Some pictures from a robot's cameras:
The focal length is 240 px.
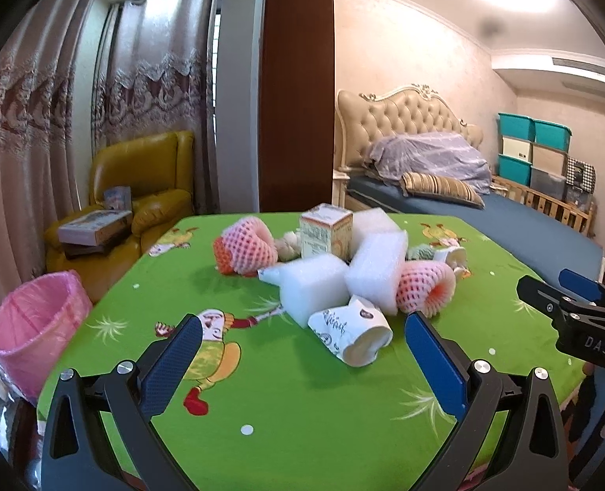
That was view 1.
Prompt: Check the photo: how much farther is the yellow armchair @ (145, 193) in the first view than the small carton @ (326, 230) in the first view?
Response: around 3.4 feet

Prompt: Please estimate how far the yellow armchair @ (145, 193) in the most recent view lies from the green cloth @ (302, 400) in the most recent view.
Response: around 5.3 feet

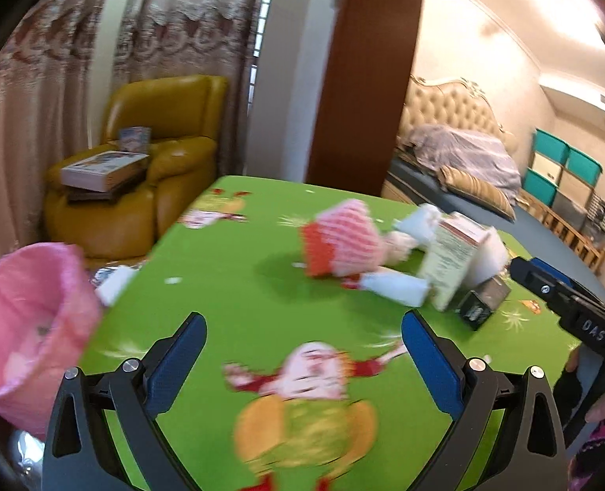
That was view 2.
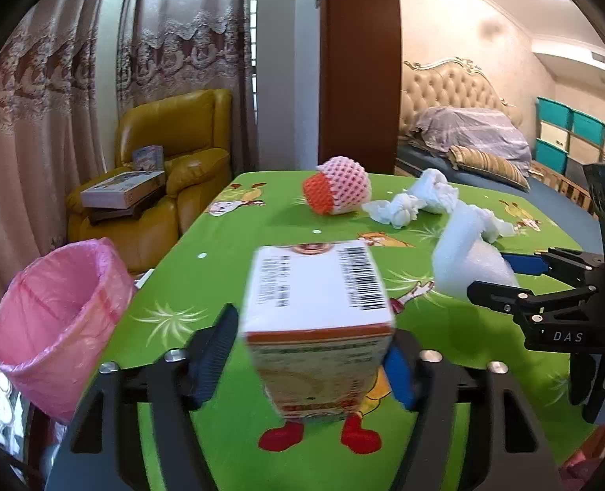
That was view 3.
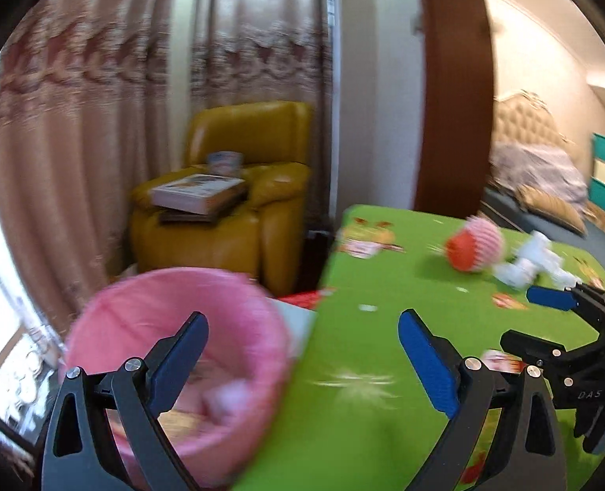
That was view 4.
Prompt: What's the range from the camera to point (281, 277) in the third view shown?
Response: around 0.3 feet

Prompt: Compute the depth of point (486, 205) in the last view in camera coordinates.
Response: around 4.4 feet

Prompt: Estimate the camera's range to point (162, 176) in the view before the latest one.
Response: around 3.5 feet

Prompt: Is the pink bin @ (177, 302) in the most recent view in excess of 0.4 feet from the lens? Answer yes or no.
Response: yes

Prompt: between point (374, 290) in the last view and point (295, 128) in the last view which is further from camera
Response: point (295, 128) in the last view

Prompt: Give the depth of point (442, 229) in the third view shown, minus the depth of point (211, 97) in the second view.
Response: -2.9 feet

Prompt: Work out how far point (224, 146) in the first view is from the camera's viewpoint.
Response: around 4.9 feet

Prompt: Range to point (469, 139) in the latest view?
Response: around 2.0 feet

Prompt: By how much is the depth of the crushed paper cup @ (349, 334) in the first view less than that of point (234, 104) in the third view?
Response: 4.0 feet

